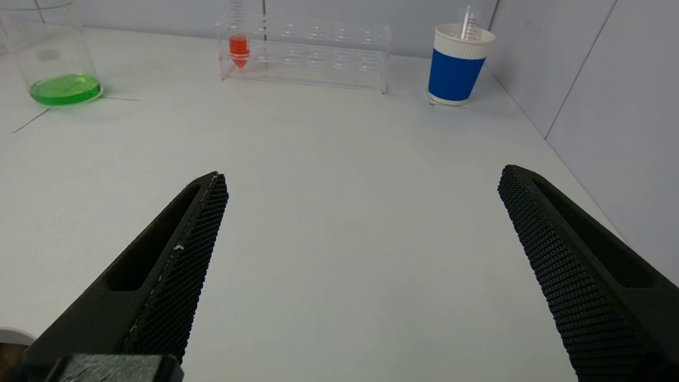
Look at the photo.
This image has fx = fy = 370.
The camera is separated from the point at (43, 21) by 37.2 cm.
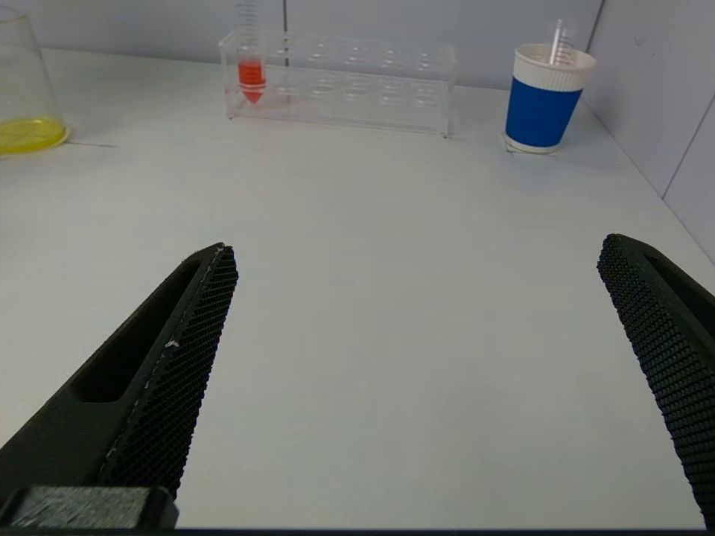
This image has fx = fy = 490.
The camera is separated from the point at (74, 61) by 63.8 cm.
